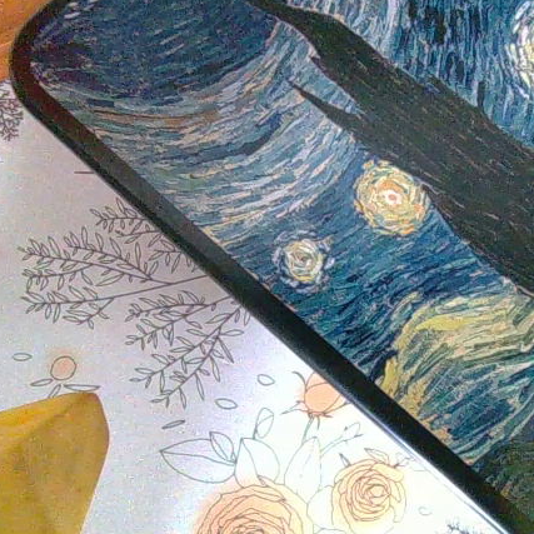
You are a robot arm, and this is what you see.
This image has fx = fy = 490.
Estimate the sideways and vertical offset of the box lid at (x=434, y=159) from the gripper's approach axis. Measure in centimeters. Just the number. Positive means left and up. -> -1.8, 4.2
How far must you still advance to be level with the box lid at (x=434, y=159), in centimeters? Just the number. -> 2.7
